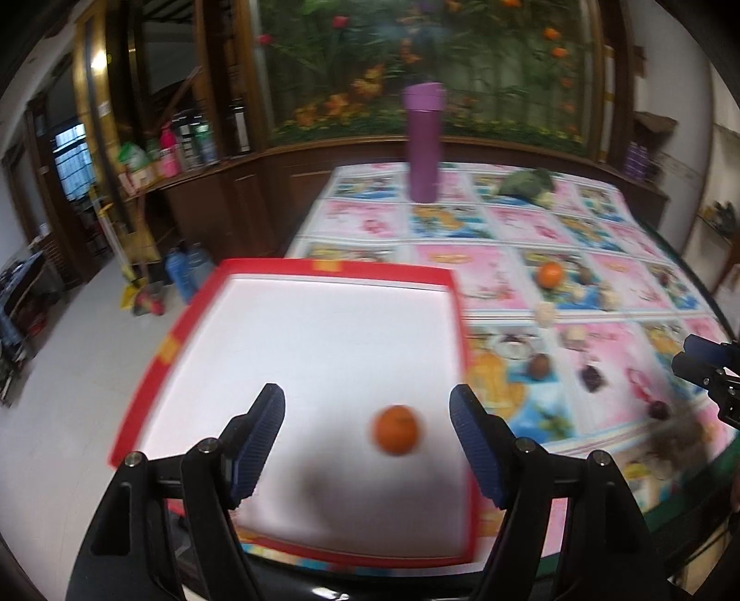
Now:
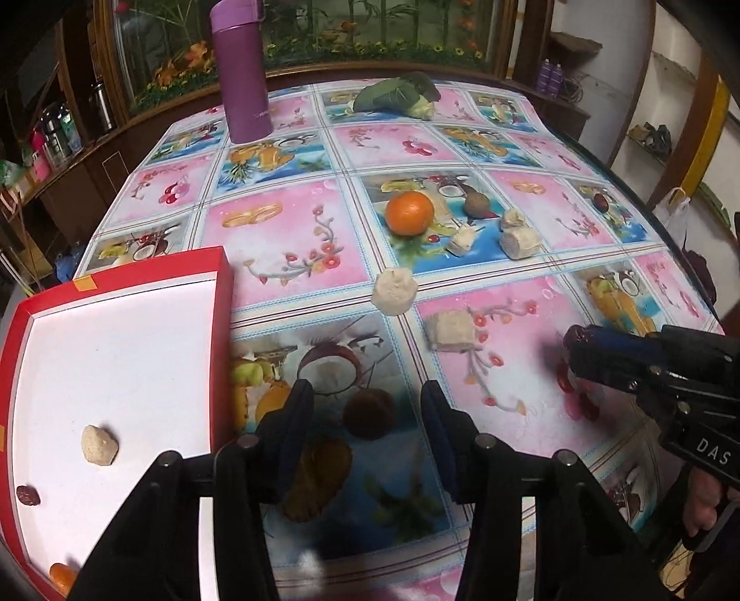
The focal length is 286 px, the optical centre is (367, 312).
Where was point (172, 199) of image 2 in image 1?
[375, 230]
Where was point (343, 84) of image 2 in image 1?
[484, 168]
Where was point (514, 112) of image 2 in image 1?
[608, 203]
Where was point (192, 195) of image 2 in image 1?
[392, 232]
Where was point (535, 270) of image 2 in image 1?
[616, 317]
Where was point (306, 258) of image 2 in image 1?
[492, 291]
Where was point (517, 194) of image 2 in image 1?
[608, 271]
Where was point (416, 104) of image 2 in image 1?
[539, 195]
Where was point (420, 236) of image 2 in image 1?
[553, 289]
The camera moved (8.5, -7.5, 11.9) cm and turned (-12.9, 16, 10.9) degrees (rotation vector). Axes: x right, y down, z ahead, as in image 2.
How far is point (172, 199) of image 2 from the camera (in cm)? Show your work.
Same point in image 1: (375, 230)
Lens distortion: too large to triangulate
Depth ≈ 24.3 cm
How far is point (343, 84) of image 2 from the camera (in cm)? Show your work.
Same point in image 1: (484, 168)
Lens distortion: too large to triangulate
Depth ≈ 40.1 cm
